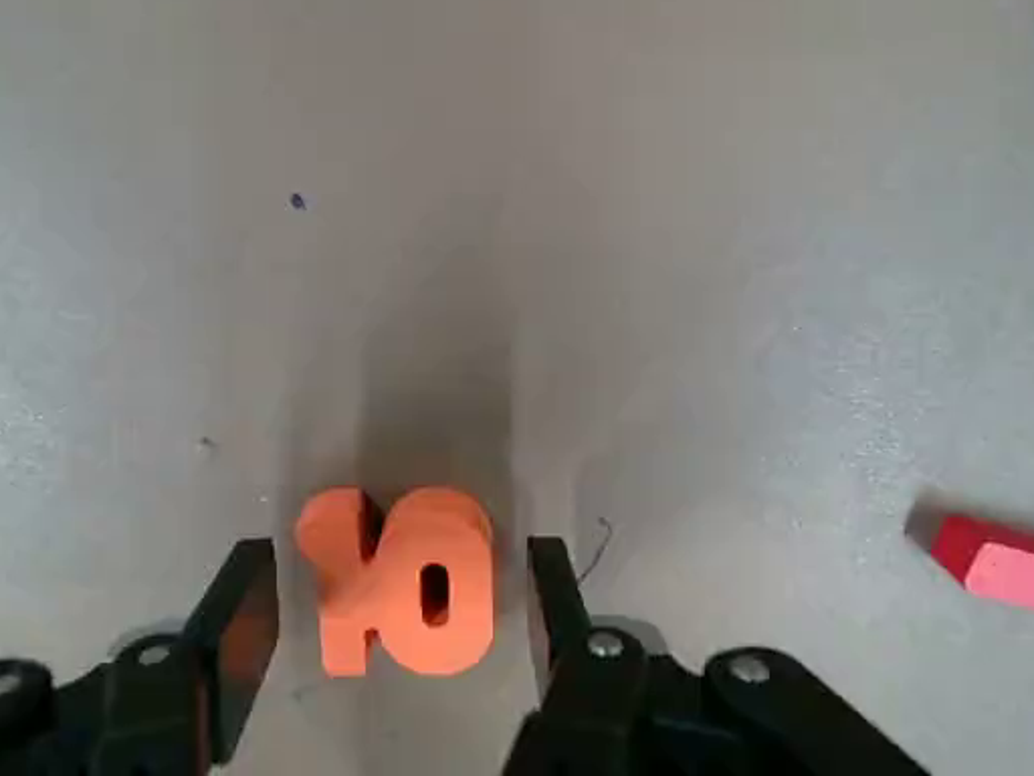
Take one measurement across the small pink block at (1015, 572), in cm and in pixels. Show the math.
Actual size: about 1.5 cm
Endpoints: (1007, 603), (1026, 533)
Size in pixels = sqrt((1026 - 1007)^2 + (603 - 533)^2) = 73 px
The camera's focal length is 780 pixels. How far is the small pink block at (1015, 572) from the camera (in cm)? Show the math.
Distance from the camera = focal length * actual size / size in pixels = 780 * 1.5 / 73 = 16.0 cm
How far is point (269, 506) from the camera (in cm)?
16.9
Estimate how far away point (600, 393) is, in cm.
16.1
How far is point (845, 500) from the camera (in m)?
0.164
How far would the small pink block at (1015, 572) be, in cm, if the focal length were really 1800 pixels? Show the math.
Distance from the camera = focal length * actual size / size in pixels = 1800 * 1.5 / 73 = 37.0 cm
